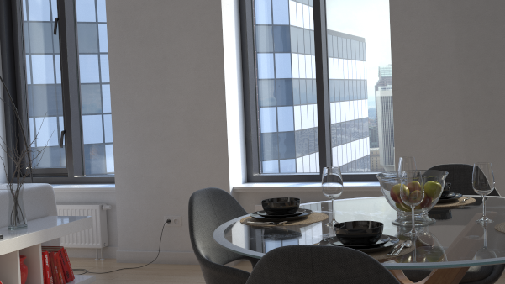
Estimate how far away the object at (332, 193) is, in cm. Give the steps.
Edges: (332, 167), (332, 230)
Real size ≈ 24.1 cm
Size in pixels = 230 - 167 = 63 px
Focal length ≈ 750 px
Distance = focal length · real size / size in pixels = 750 · 24.1 / 63 = 286.9 cm
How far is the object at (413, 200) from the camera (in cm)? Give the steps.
Edges: (408, 170), (413, 239)
Real size ≈ 23.9 cm
Size in pixels = √((413 - 408)² + (239 - 170)²) = 69 px
Distance = focal length · real size / size in pixels = 750 · 23.9 / 69 = 259.8 cm
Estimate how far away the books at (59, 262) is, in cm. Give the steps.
Edges: (52, 245), (66, 282)
Real size ≈ 27.1 cm
Size in pixels = √((66 - 52)² + (282 - 245)²) = 40 px
Distance = focal length · real size / size in pixels = 750 · 27.1 / 40 = 508.1 cm
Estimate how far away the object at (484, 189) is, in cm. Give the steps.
Edges: (483, 162), (483, 223)
Real size ≈ 22.7 cm
Size in pixels = 223 - 162 = 61 px
Distance = focal length · real size / size in pixels = 750 · 22.7 / 61 = 279.1 cm
